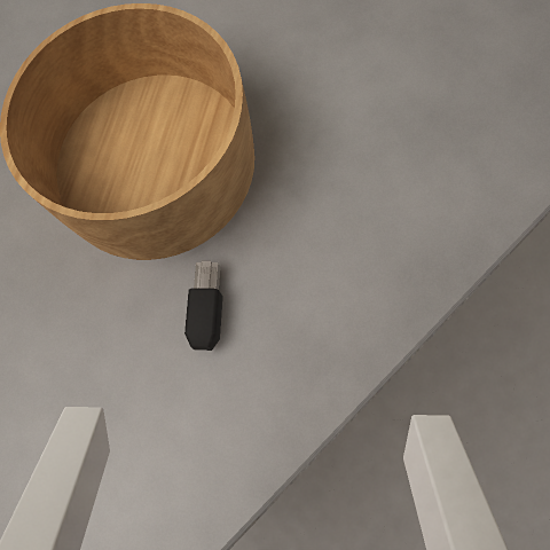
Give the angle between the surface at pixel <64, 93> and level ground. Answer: 88 degrees
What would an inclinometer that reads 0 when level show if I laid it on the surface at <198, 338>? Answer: 24 degrees
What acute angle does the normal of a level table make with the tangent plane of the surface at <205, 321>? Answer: 90 degrees
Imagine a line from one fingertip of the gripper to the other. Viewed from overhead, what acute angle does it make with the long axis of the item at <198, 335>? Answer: 88 degrees
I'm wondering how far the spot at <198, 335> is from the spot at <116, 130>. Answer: 13.4 centimeters
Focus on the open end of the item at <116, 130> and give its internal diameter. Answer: 11.3 centimeters
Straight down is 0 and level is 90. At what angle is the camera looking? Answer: 19 degrees
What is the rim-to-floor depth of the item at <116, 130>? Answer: 5.1 centimeters
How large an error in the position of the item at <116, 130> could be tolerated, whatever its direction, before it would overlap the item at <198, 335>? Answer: 1.2 centimeters
